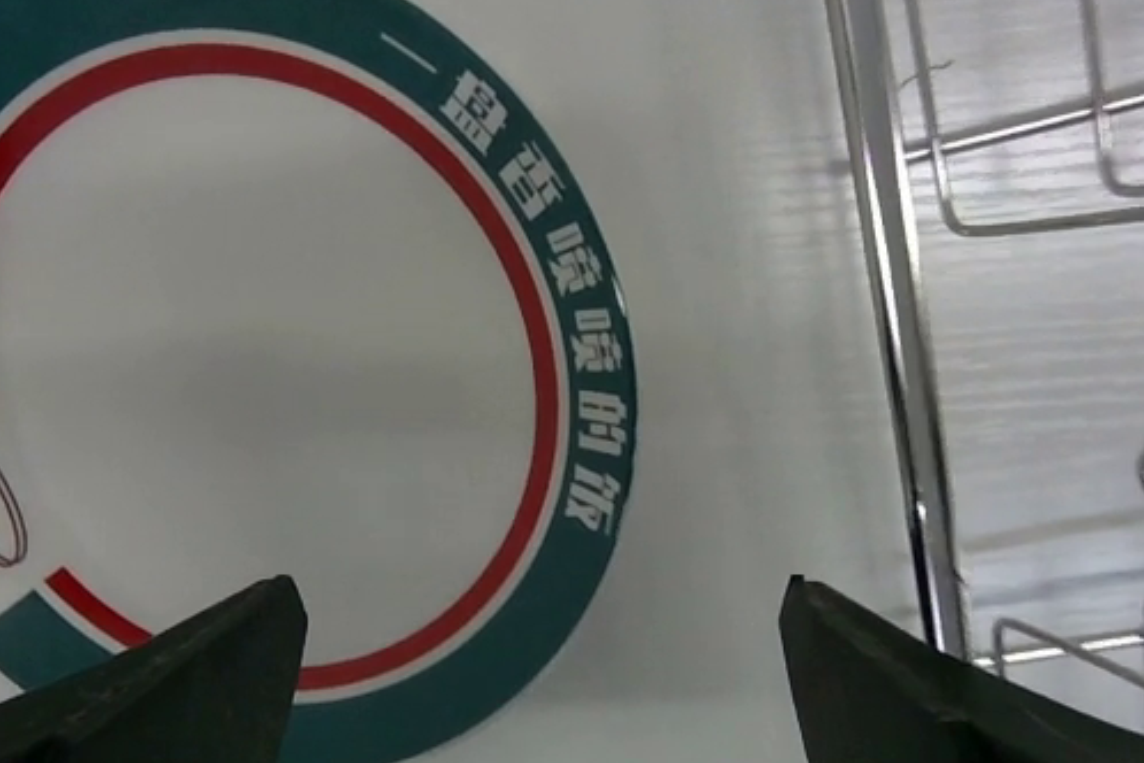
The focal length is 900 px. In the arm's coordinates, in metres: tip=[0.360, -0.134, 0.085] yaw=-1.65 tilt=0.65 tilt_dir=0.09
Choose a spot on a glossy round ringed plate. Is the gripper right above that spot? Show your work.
Glossy round ringed plate: at (226, 368)
Going straight down, the gripper lands at: (581, 502)
Gap right in the image ~ -0.091 m
Gap up in the image ~ 0.029 m
Image right, in the arm's axes = (cos(yaw), sin(yaw)) = (cos(-1.65), sin(-1.65)) = (-0.079, -0.997)
Image up, in the arm's axes = (-sin(yaw), cos(yaw)) = (0.997, -0.079)
Move = gap right * image right + gap up * image up = -0.091 * (-0.079, -0.997) + 0.029 * (0.997, -0.079) = (0.036, 0.088) m
Target = tip + move = (0.360, -0.134) + (0.036, 0.088) = (0.396, -0.046) m
Length of the move = sqrt(0.036**2 + 0.088**2) = 0.095 m
Lined up (within 0.02 m)? 0.095 >= 0.02, so no
